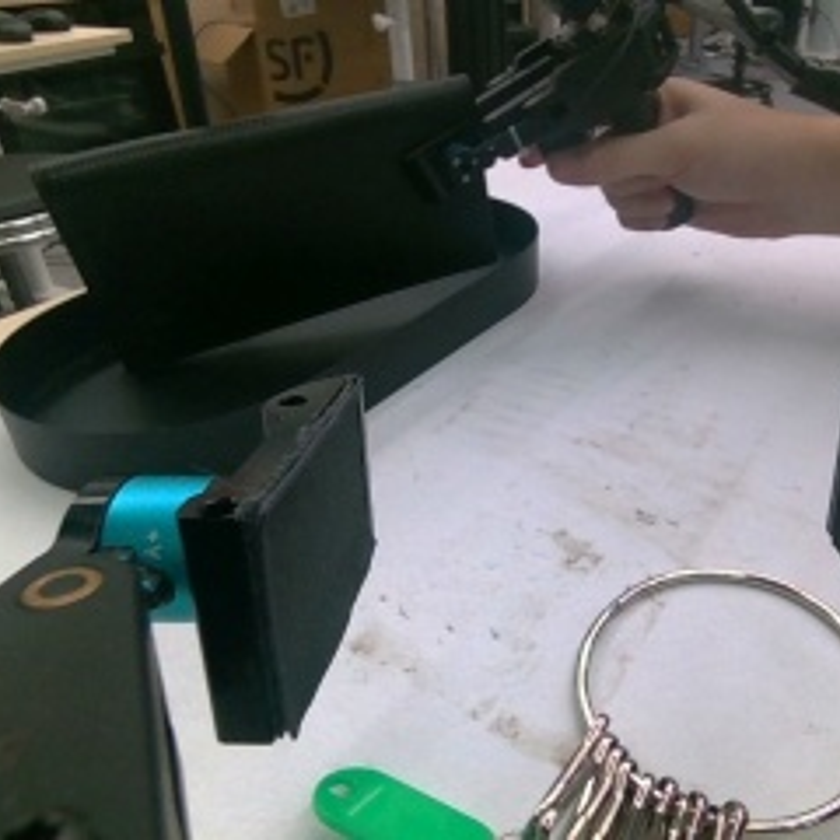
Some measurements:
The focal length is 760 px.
[request] Could you tell me the width of the black wallet?
[reply] 0.091 m.
[request] From the camera's point of view, is the green tag or the black wallet farther away?
[reply] The black wallet.
[request] Please determine how far apart the green tag near [369, 806] and the black wallet near [239, 225] are.
[reply] 0.253 m.
[request] Compute the real length of the black wallet.
[reply] 0.181 m.
